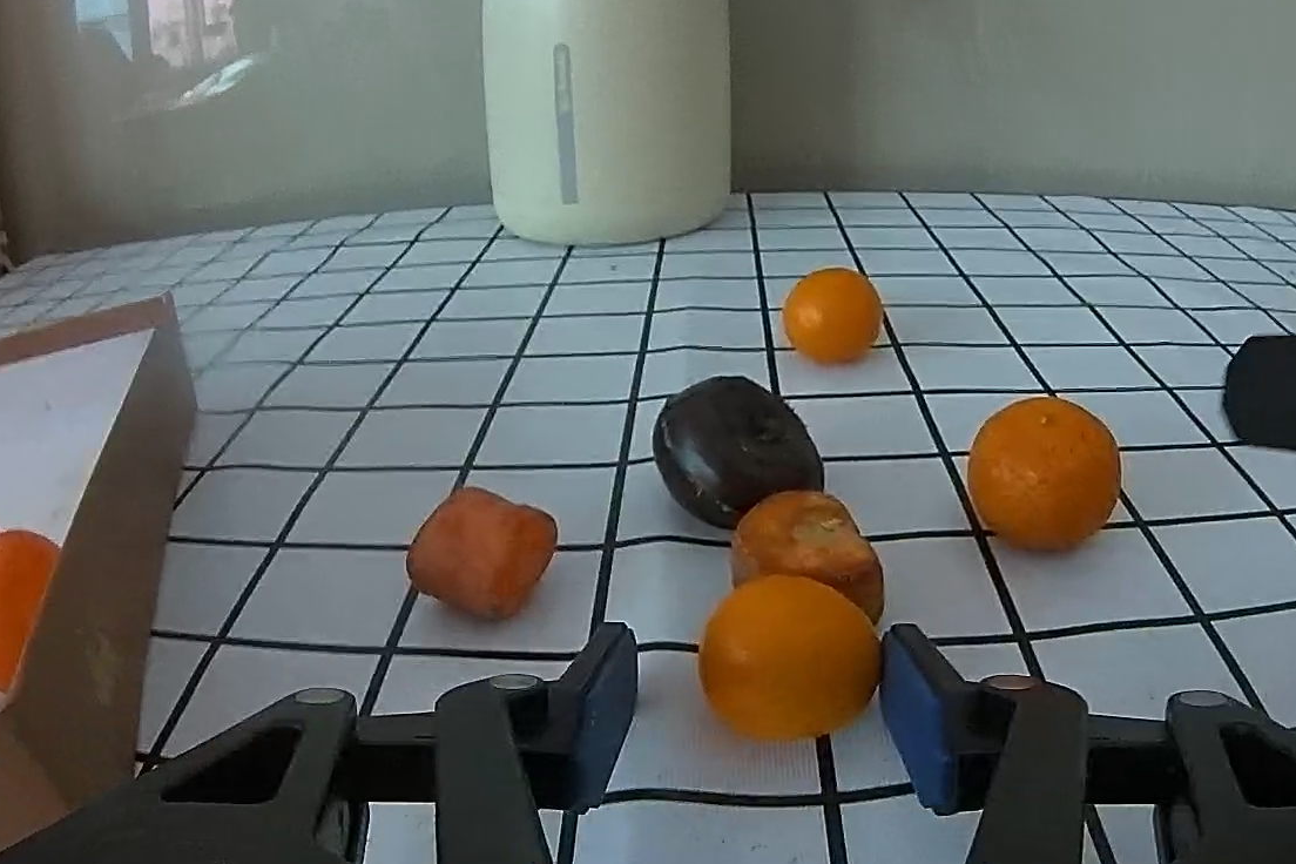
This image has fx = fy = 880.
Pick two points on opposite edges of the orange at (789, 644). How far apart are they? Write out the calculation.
True size ≈ 2.9 cm
Edge pixels: (789, 575), (789, 738)
Apparent size = 738 − 575 = 163 px
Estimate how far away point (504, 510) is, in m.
0.19
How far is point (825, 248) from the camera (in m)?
0.43
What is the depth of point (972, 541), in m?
0.22
